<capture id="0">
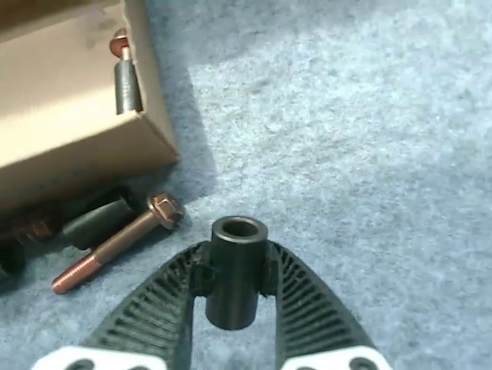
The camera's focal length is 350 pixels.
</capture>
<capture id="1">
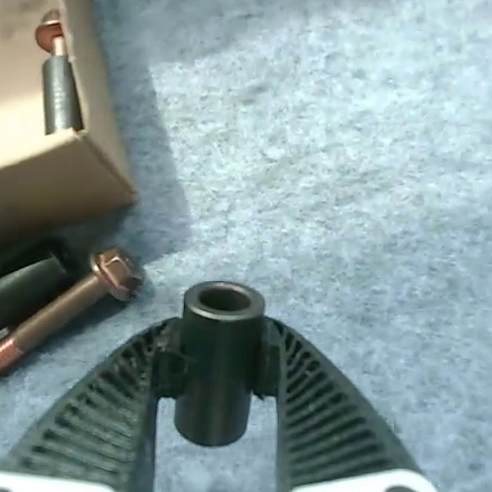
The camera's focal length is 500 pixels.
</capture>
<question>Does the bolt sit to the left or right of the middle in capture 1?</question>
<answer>left</answer>
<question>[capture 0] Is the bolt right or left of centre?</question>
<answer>left</answer>
